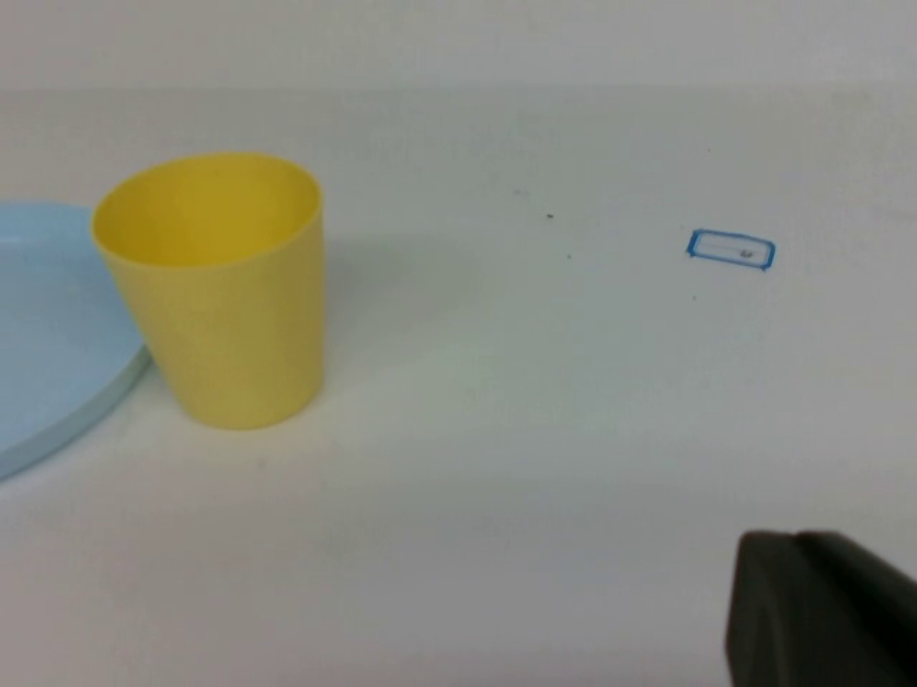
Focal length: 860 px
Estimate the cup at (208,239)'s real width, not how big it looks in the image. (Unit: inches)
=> 2.6 inches
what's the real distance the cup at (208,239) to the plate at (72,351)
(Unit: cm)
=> 7.6 centimetres
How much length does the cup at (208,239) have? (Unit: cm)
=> 10.2 centimetres
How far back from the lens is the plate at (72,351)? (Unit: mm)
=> 355 millimetres
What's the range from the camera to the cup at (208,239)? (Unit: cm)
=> 33.8 centimetres
